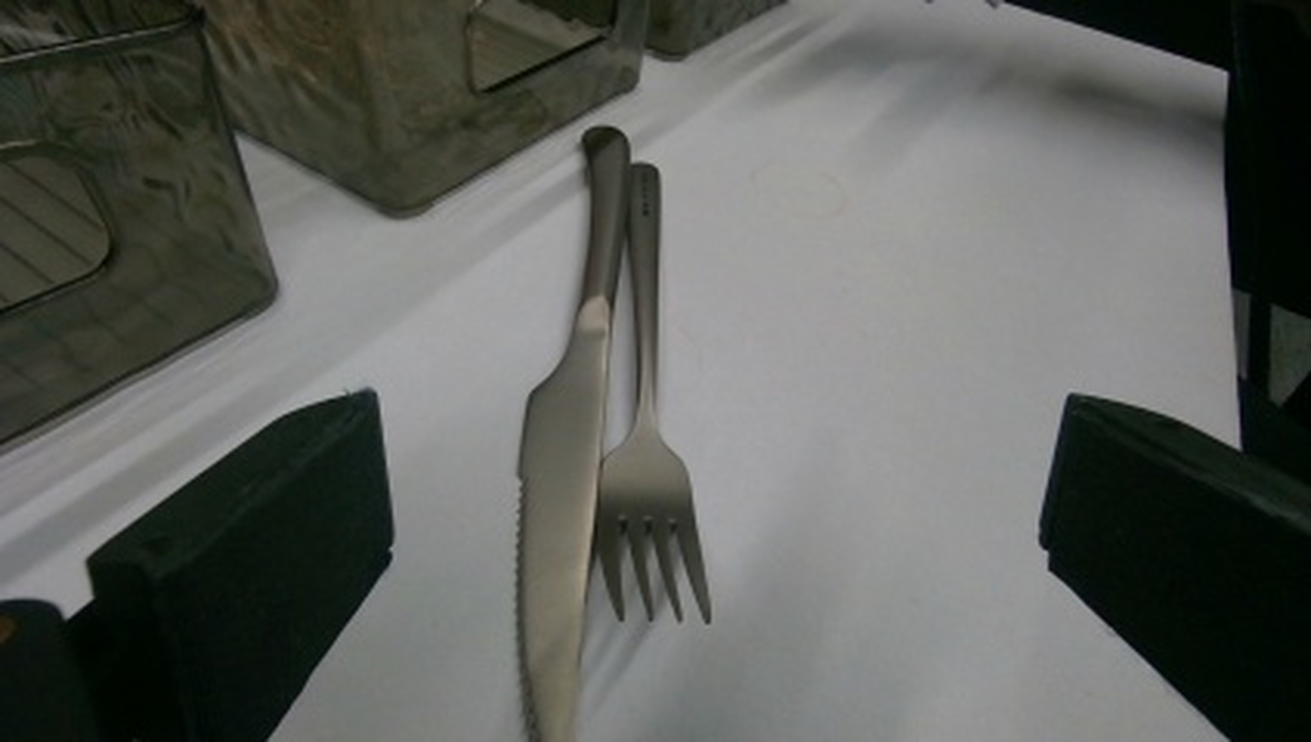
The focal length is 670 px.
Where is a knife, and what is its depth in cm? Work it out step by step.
Position in the image: (567, 403)
Opposite edges: (522, 429), (599, 436)
Apparent span = sqrt((599 - 522)^2 + (436 - 429)^2) = 77 px
Physical span: about 2.0 cm
Depth = focal length * physical span / apparent span = 670 * 2.0 / 77 = 17.4 cm
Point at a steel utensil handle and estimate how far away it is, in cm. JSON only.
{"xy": [604, 140], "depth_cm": 26.6}
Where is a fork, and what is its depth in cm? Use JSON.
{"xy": [644, 493], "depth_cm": 16.6}
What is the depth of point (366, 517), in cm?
8.1
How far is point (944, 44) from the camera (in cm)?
41.2
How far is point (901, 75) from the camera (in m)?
0.37
